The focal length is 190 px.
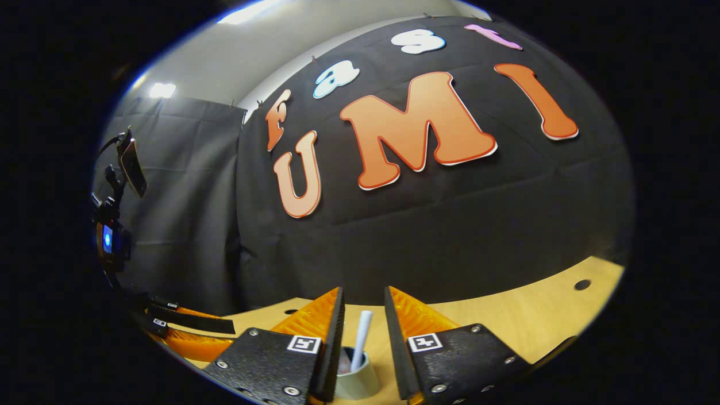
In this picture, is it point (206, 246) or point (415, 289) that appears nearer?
point (415, 289)

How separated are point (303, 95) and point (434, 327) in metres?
0.91

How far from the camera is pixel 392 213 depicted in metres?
0.46

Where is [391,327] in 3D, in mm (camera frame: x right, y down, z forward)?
(19, 89, 89)

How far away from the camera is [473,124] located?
333mm

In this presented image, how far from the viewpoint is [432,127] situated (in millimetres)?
388

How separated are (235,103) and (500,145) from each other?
211.5 cm

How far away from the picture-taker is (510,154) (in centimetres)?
29.5

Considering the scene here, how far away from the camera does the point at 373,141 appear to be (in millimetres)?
480

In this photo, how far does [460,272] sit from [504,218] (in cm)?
17.5

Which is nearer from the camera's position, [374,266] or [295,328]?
[295,328]

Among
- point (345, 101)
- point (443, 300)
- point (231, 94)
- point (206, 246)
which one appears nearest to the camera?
point (443, 300)

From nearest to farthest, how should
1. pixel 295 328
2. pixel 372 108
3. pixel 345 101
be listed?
pixel 295 328 < pixel 372 108 < pixel 345 101

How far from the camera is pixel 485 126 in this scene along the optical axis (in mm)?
318

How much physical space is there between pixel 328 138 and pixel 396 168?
0.906ft

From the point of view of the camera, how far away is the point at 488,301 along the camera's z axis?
0.29 m

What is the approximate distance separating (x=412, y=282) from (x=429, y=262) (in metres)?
0.08

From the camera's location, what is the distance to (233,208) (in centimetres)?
85.5

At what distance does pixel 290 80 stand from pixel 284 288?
46.94 inches

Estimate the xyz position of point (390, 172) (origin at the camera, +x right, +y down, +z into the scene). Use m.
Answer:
(0.078, -0.088, 0.460)

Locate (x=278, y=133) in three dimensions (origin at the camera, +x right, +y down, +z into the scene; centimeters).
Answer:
(-38.6, -37.4, 75.6)

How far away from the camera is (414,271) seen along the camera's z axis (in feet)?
1.38
